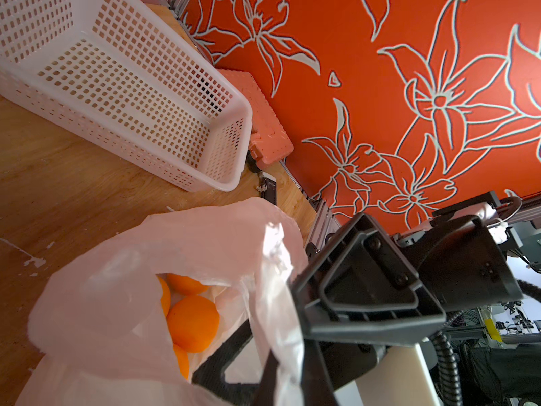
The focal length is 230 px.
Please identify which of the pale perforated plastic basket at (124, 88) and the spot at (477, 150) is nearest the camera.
the pale perforated plastic basket at (124, 88)
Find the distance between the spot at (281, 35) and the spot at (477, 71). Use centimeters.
50.4cm
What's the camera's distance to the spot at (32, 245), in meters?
0.304m
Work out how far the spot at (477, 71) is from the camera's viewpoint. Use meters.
0.479m
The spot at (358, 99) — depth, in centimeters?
62.3cm
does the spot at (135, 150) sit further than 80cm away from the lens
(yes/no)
no
